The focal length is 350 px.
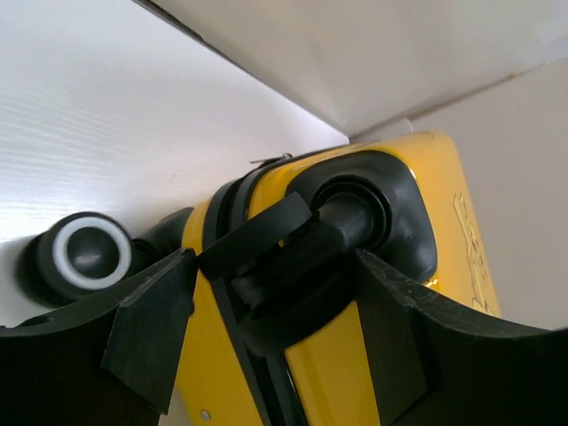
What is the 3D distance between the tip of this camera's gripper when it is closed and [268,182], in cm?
4.8

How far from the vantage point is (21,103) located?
0.784 ft

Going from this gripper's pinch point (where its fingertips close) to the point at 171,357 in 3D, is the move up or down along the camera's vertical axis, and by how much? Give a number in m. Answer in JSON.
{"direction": "down", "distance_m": 0.032}

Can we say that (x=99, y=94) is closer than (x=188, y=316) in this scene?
No

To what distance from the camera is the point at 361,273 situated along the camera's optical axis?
0.131m

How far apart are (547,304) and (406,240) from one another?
0.695m

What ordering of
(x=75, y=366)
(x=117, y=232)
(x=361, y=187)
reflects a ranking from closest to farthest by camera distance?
(x=75, y=366), (x=361, y=187), (x=117, y=232)

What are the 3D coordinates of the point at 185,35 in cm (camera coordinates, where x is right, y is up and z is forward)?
(-11.9, 21.6, 40.9)

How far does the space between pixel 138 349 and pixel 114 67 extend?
30.2 cm

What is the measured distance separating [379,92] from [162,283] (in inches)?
27.28

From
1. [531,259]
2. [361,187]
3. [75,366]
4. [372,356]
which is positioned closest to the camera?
[75,366]

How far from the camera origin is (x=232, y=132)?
449mm

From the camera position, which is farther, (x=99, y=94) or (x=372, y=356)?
(x=99, y=94)

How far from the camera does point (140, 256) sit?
243 mm

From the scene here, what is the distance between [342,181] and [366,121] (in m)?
0.721

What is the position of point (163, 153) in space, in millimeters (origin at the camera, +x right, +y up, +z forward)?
(-120, 63, 339)

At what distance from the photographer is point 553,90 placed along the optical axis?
67.1cm

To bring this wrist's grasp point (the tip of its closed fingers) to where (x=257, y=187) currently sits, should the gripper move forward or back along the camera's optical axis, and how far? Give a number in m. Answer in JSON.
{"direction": "forward", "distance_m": 0.036}

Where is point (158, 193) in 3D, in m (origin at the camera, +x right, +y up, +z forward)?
(-0.119, 0.023, 0.322)

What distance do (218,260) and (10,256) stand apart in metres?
0.167

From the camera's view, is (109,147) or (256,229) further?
(109,147)

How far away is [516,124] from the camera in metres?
0.706

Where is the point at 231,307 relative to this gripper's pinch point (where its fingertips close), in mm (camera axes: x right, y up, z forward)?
(-26, -35, 50)

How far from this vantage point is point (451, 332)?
0.206 ft

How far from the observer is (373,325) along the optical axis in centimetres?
11.7

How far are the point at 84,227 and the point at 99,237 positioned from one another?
0.011 m

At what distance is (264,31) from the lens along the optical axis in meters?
0.470
